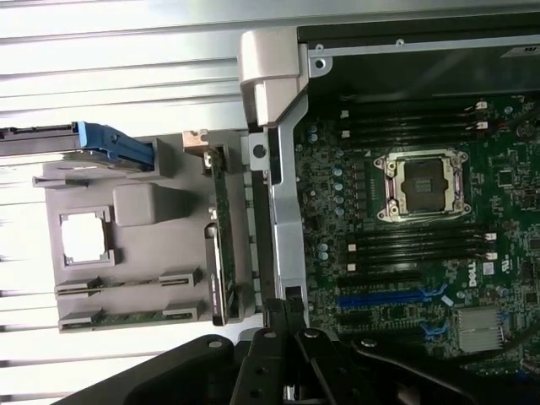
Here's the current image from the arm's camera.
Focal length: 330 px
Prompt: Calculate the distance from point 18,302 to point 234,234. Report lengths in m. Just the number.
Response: 0.257

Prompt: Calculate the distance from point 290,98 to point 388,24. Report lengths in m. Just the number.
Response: 0.076

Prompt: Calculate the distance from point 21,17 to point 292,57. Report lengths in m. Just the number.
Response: 0.356

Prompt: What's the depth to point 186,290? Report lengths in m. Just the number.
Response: 0.360

